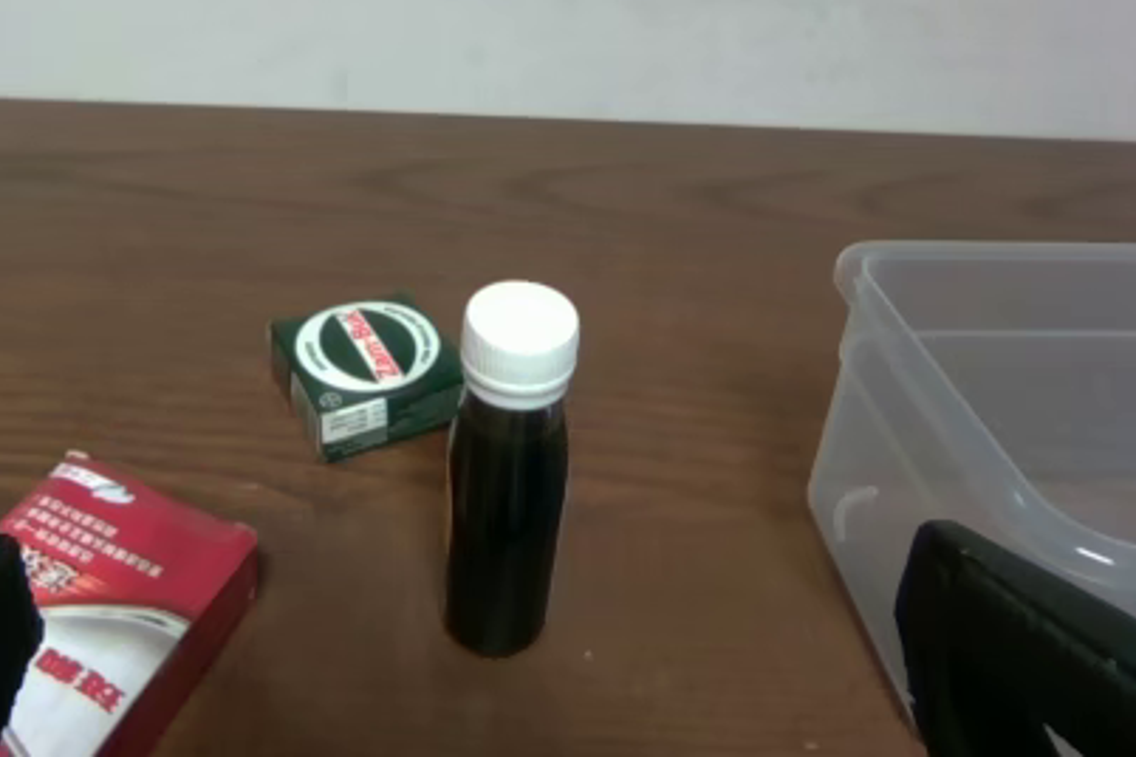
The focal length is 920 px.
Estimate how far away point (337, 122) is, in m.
0.603
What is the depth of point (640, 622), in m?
0.288
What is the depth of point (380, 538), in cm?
31.3
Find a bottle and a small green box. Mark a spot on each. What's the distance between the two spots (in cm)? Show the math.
Bottle: pixel (510, 442), depth ≈ 23.5 cm
Small green box: pixel (365, 360), depth ≈ 35.1 cm
Gap across the image ≈ 4.7 cm
Depth gap = 35.1 − 23.5 = 11.6 cm
Straight-line distance = √(gap across the image² + depth gap²) = √(4.7² + 11.6²) = 12.5 cm
